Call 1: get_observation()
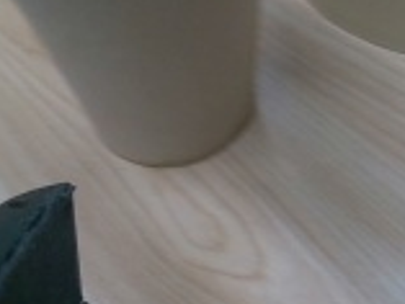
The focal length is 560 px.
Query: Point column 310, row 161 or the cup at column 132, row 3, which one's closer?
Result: cup at column 132, row 3
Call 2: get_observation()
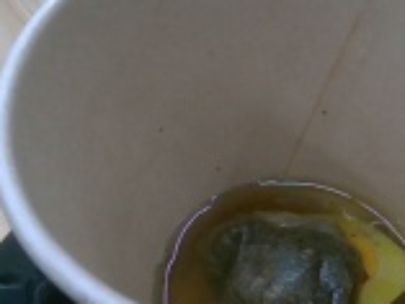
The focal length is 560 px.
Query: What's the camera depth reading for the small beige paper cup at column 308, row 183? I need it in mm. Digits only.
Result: 133
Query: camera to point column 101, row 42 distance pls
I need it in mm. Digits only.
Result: 84
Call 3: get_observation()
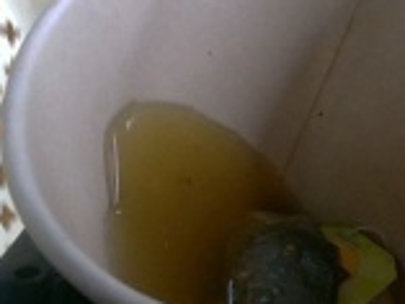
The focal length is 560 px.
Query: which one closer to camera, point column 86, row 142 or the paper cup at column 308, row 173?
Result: point column 86, row 142
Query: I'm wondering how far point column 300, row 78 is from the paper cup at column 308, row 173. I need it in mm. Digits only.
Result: 30
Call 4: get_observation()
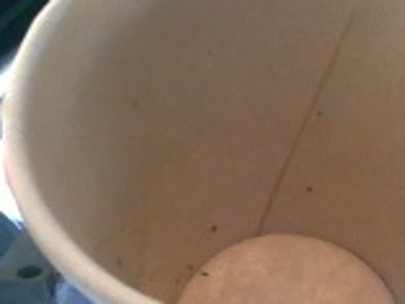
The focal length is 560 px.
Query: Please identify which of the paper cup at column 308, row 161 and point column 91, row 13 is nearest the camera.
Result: point column 91, row 13
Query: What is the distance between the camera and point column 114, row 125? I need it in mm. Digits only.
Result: 92
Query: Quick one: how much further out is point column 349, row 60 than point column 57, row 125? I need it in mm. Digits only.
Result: 26
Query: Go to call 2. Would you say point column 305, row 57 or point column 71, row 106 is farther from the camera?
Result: point column 305, row 57
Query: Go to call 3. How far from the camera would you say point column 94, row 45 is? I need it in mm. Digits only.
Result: 82
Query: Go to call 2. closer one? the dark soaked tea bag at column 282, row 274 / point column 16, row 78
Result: point column 16, row 78
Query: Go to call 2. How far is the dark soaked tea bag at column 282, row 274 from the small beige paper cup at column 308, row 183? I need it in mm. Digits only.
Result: 35
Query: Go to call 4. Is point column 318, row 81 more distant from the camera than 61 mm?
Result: Yes.
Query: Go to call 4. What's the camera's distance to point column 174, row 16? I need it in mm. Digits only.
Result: 91
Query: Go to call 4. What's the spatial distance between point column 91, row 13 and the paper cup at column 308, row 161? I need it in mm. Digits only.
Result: 71
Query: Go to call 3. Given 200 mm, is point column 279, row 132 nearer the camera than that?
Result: Yes.
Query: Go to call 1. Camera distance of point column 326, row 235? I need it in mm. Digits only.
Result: 153
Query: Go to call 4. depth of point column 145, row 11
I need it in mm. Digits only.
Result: 88
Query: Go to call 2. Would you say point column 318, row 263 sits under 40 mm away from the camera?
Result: No.
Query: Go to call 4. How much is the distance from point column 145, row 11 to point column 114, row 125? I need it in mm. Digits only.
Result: 19
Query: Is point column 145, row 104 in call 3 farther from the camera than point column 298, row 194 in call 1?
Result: No.
